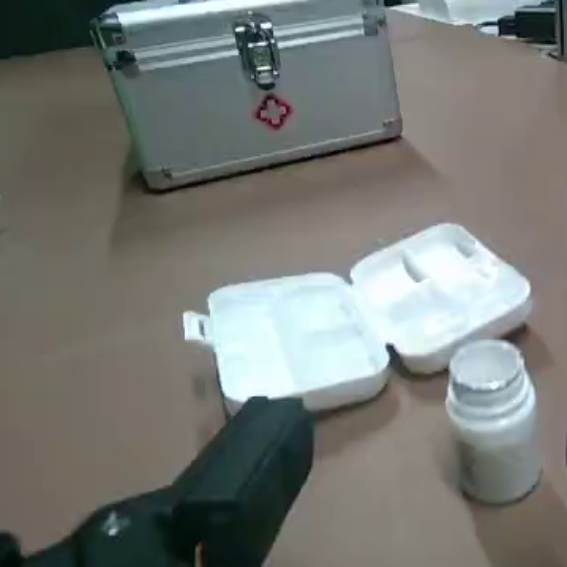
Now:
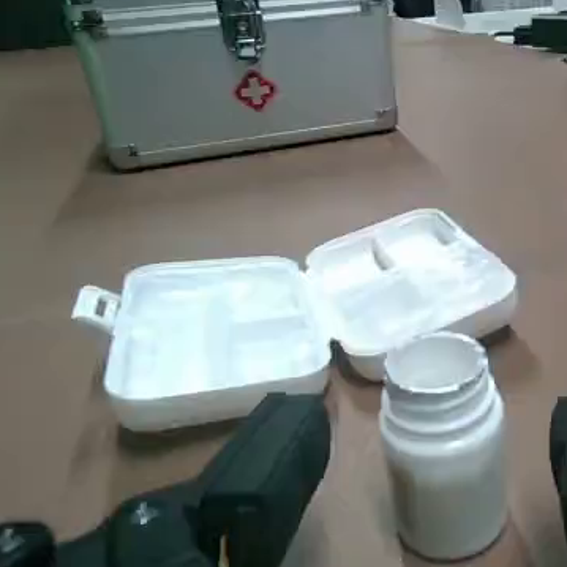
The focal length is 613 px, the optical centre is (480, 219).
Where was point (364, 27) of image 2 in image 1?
[368, 48]
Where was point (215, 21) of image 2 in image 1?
[234, 52]
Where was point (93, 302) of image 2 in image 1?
[196, 325]
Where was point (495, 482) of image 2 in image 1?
[531, 447]
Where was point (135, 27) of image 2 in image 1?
[163, 62]
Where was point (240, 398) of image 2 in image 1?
[325, 396]
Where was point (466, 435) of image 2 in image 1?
[510, 416]
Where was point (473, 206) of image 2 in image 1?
[481, 213]
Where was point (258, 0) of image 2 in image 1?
[272, 30]
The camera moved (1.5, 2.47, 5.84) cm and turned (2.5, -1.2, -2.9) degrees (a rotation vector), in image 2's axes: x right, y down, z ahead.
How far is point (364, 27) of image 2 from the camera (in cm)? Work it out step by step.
Match in image 1: (368, 48)
Lens distortion: small
Corrected for the turn = (368, 48) rotated by (-2.5, 1.2, 2.9) degrees = (390, 72)
Disparity in y = 72 - 27 = 45 px
Pixels from centre = 72 - 219 = -147 px
Depth = (focal length × move down - pixels from centre × move ahead) / disparity = (613 × 2.47 - (-147) × 5.84) / 45 = (1514.11 - (-858.48)) / 45 = 2372.59 / 45 = 52.7 cm
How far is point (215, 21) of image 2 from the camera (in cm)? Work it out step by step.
Match in image 1: (234, 52)
Lens distortion: small
Corrected for the turn = (234, 52) rotated by (-2.5, 1.2, 2.9) degrees = (259, 70)
Disparity in y = 70 - 21 = 49 px
Pixels from centre = 70 - 219 = -149 px
Depth = (focal length × move down - pixels from centre × move ahead) / disparity = (613 × 2.47 - (-149) × 5.84) / 49 = (1514.11 - (-870.16)) / 49 = 2384.27 / 49 = 48.7 cm
